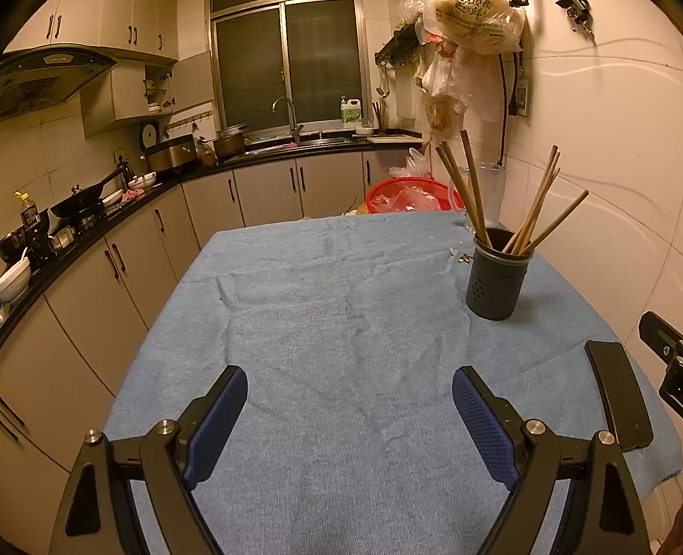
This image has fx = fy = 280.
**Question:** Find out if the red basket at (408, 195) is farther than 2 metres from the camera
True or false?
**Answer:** False.

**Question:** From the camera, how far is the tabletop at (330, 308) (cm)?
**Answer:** 37.6 centimetres.

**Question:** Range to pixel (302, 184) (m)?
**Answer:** 1.517 metres.

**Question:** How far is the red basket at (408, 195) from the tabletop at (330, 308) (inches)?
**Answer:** Roughly 21.2 inches.

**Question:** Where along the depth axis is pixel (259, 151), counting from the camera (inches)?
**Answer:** Roughly 65.7 inches from the viewpoint.

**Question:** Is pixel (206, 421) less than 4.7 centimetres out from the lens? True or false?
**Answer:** False.

